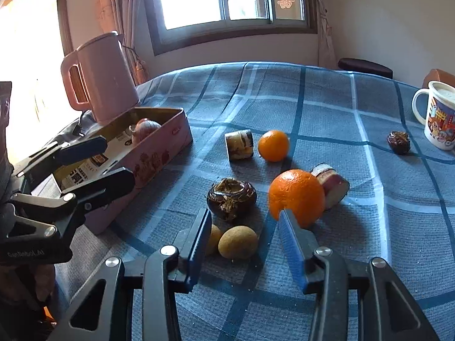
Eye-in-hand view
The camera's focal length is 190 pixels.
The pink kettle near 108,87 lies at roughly 36.2 cm from the camera.
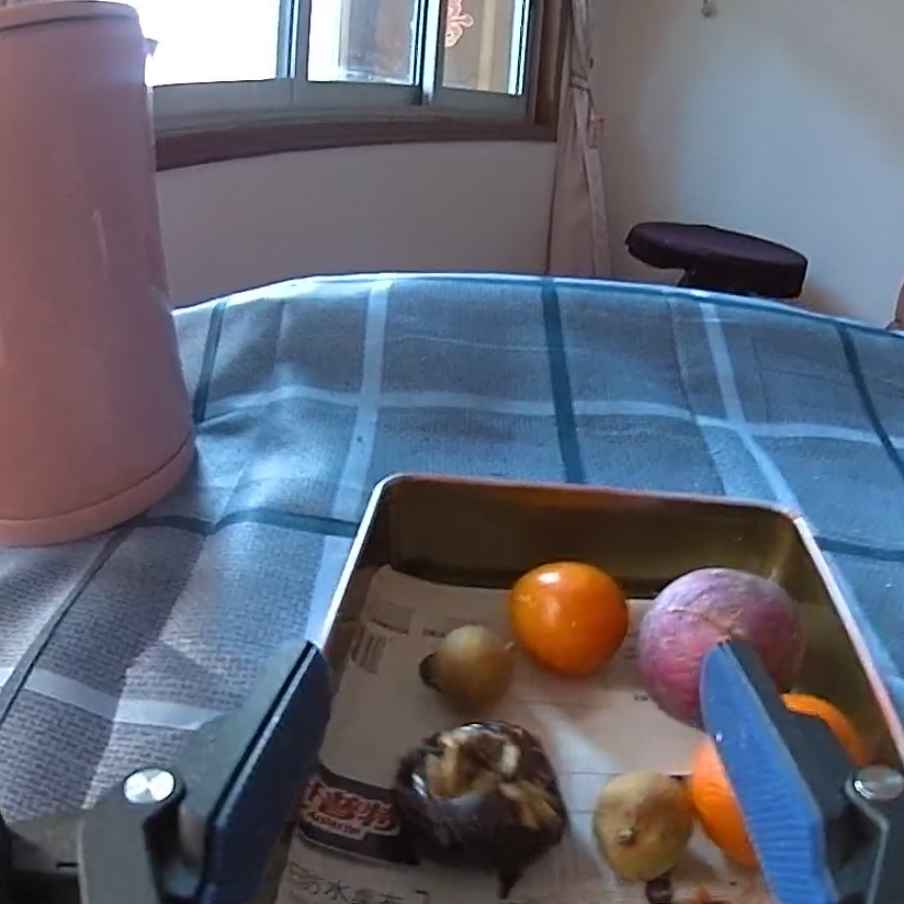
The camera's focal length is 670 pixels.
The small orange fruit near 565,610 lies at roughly 20.3 cm from the camera.
